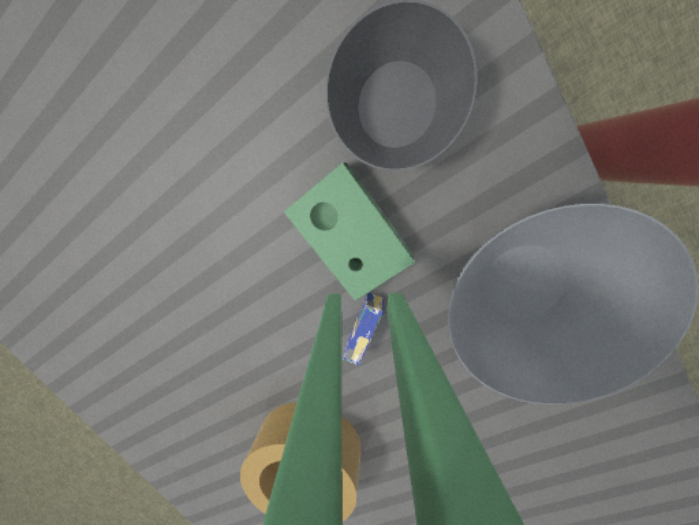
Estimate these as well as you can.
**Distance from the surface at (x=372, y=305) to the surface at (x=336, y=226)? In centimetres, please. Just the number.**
7.0

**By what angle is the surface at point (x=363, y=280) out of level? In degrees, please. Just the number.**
0

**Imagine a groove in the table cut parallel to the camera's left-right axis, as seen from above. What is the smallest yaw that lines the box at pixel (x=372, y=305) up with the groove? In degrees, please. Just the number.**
70

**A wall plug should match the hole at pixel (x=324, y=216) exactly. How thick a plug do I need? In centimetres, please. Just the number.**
2.1

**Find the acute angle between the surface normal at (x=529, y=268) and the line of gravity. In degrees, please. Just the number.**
0

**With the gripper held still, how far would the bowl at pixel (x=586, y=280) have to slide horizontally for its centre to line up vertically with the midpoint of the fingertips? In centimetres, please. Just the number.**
11.9

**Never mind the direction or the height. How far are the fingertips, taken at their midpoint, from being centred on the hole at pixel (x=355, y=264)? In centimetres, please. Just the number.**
1.3

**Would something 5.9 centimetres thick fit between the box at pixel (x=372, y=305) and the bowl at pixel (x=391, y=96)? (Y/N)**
Y

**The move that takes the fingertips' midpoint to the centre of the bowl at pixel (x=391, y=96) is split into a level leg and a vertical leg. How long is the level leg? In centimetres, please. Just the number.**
10.8

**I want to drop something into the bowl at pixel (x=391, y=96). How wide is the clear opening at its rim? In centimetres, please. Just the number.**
8.2

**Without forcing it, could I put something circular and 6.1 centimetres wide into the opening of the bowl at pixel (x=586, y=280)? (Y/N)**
Y

